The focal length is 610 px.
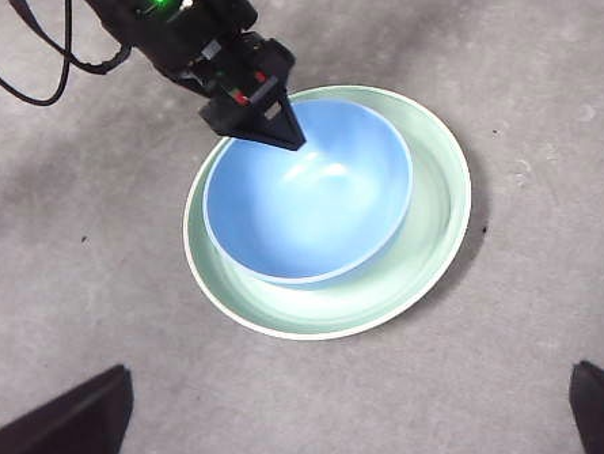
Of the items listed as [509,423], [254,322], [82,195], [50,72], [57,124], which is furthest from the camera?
[50,72]

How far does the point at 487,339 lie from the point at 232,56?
224mm

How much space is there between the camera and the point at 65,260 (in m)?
0.478

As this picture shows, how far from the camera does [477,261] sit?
39.4 centimetres

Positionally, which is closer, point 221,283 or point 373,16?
point 221,283

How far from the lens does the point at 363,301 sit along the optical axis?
1.314 feet

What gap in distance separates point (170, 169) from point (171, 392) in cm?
18.0

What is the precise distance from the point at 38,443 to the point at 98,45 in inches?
21.96

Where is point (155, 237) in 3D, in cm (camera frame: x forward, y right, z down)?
(46.8, -10.9, 0.8)

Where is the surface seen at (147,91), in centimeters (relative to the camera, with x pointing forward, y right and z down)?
(54.6, -13.3, -11.7)

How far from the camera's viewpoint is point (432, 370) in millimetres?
367

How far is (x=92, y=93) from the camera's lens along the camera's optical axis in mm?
562

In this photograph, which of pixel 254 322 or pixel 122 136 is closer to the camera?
pixel 254 322

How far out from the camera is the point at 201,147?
1.641 feet

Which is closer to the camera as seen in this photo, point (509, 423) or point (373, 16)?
point (509, 423)

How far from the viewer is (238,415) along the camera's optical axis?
0.385m

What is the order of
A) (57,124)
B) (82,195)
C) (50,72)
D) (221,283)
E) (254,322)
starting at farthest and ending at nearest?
1. (50,72)
2. (57,124)
3. (82,195)
4. (221,283)
5. (254,322)

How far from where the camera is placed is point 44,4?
0.646 meters

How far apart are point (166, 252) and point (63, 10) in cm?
32.1

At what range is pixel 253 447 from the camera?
1.223 ft

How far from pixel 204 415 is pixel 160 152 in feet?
0.720

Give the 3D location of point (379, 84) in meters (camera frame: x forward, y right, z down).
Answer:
(0.489, 0.062, -0.114)

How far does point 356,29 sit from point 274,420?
12.95 inches
